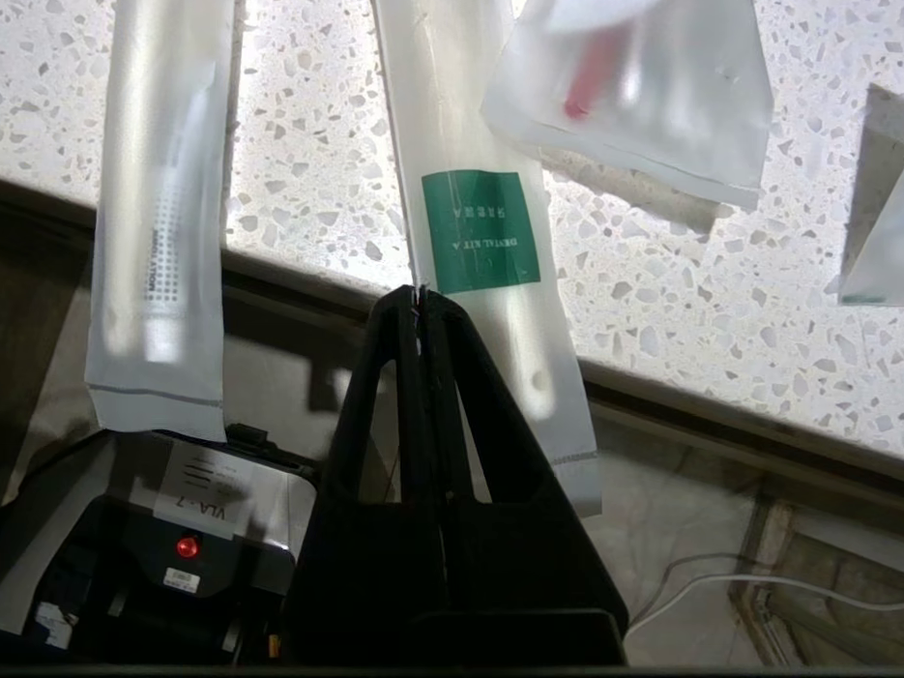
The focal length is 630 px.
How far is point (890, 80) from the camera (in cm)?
16.4
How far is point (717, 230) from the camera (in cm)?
16.2
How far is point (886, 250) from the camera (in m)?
0.153
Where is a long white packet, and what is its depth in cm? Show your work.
Position in the image: (156, 328)
Edge pixels: (99, 208), (220, 211)
Span in the image = √((220 - 99)² + (211 - 208)²) = 121 px
Real span ≈ 3.0 cm
Depth = focal length × real span / span in the image = 630 × 3.0 / 121 = 15.6 cm
